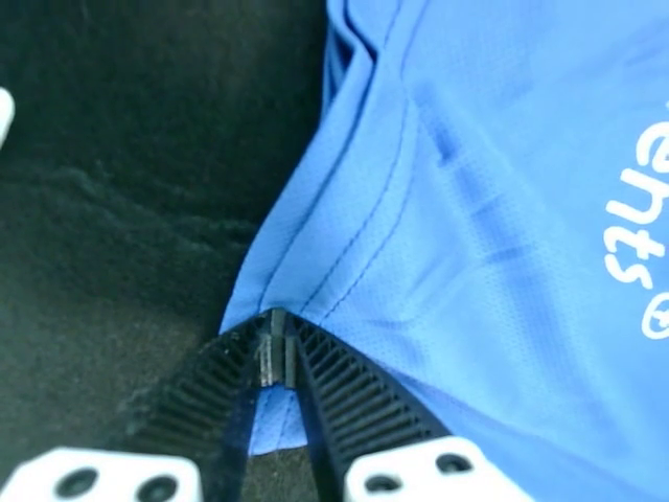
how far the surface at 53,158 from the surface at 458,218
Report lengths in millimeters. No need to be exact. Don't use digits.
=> one hundred twenty-seven millimetres
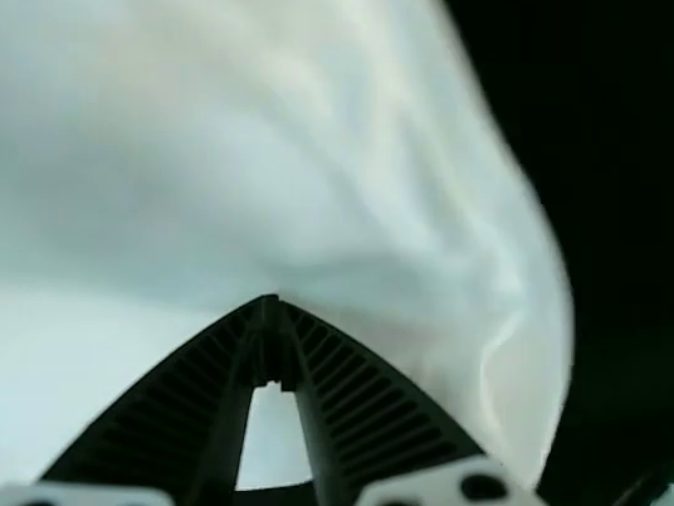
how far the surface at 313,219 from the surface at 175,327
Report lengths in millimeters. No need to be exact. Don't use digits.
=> fifty-two millimetres
